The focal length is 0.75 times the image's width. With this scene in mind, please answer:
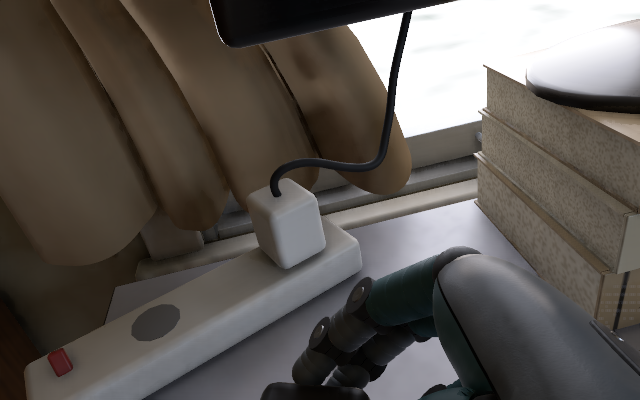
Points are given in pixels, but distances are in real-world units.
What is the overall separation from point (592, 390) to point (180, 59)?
355 millimetres

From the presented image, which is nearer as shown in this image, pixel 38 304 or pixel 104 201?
pixel 104 201

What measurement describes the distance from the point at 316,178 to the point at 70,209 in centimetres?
22.0

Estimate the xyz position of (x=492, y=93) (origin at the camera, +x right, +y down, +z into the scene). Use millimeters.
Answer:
(132, -81, 367)

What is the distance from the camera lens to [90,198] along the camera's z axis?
16.17 inches

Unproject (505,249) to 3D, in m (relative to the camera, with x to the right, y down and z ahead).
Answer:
(0.145, 0.039, 0.376)

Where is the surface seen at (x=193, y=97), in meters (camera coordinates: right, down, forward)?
(-0.103, -0.083, 0.391)

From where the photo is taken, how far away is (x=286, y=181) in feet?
1.172

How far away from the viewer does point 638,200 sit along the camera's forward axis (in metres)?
0.248

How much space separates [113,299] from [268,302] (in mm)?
155

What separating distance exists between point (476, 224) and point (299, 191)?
16.4 cm

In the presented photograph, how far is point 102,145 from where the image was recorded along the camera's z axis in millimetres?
413

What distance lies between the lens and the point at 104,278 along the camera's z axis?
22.26 inches

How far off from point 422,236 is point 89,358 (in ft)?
0.867

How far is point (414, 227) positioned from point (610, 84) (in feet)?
0.628

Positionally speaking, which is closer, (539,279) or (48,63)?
(539,279)

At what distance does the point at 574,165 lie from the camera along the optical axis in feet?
0.957

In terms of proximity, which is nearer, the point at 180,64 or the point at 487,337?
the point at 487,337

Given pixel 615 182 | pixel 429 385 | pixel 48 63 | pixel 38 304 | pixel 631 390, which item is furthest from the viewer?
pixel 38 304

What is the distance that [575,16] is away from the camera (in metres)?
5.009

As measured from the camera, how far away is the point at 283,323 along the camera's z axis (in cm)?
35.0

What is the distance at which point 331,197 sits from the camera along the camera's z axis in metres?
0.578

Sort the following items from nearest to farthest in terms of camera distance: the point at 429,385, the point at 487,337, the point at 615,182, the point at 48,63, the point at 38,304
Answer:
the point at 487,337 < the point at 615,182 < the point at 429,385 < the point at 48,63 < the point at 38,304
